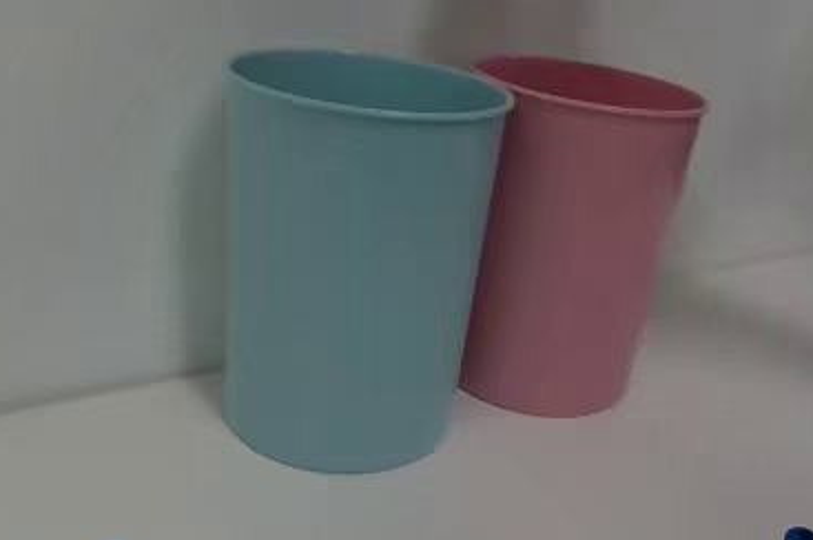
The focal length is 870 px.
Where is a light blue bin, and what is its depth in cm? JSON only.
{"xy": [357, 226], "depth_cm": 42.9}
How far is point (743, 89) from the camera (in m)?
0.810
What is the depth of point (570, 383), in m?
0.571
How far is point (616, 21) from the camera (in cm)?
67.9
